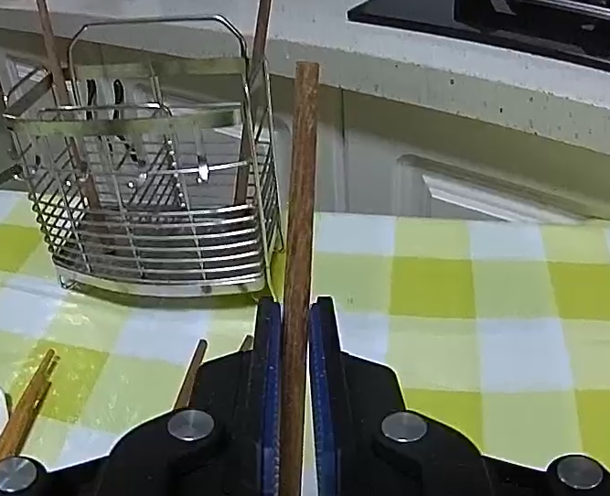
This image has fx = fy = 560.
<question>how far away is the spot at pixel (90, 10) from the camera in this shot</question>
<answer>It's 65.6 cm away.</answer>
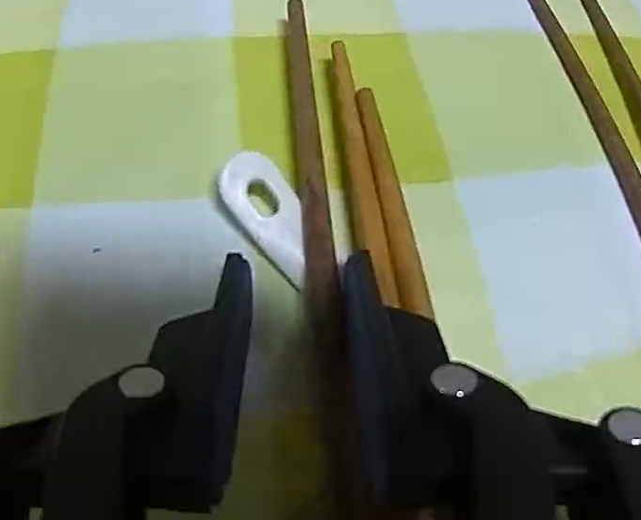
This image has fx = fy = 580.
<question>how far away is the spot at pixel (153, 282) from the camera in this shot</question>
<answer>It's 13.6 cm away.</answer>
